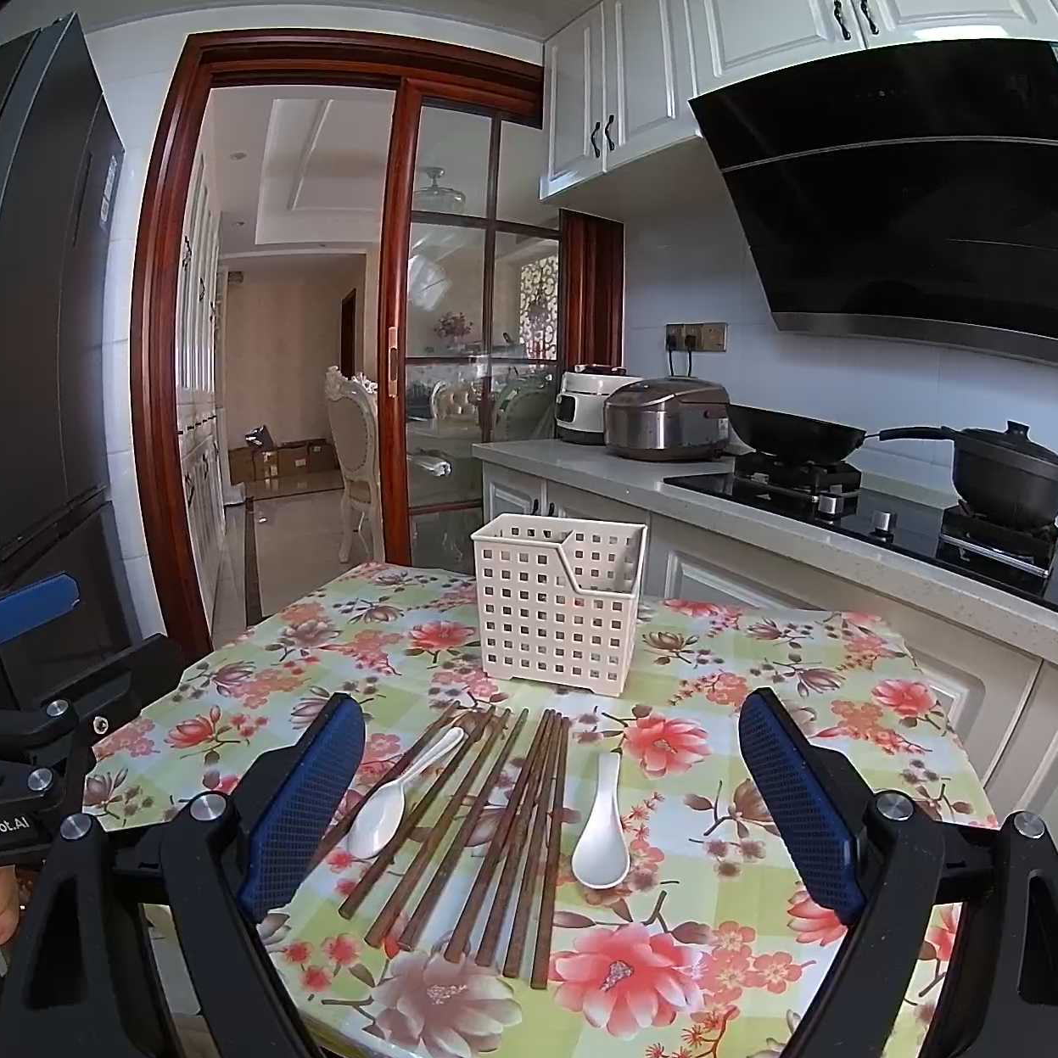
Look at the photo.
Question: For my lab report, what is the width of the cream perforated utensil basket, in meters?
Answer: 0.146 m

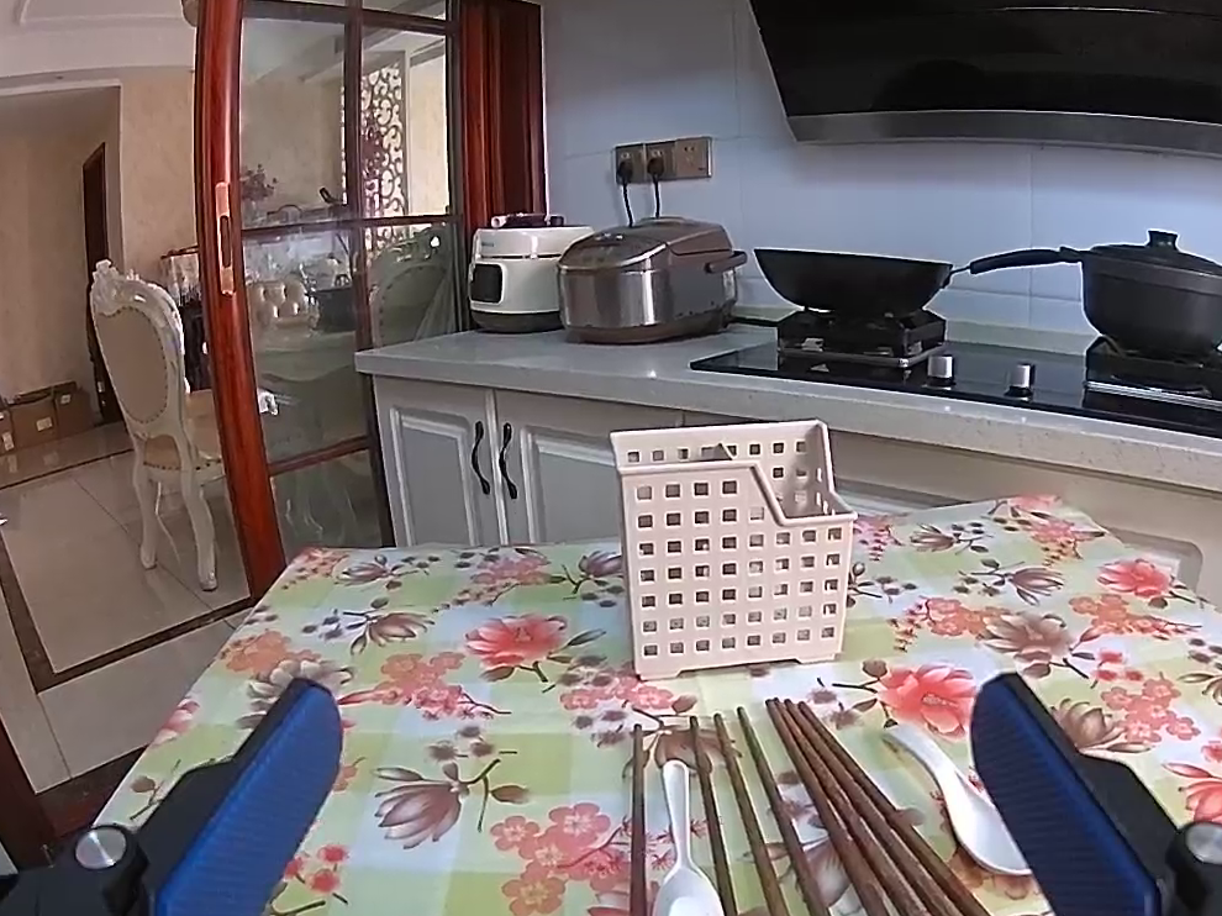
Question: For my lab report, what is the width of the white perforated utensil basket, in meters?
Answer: 0.142 m

